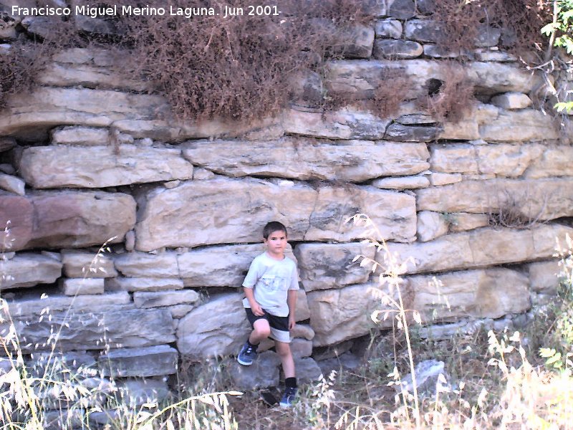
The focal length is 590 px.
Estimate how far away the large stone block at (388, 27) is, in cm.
494.5
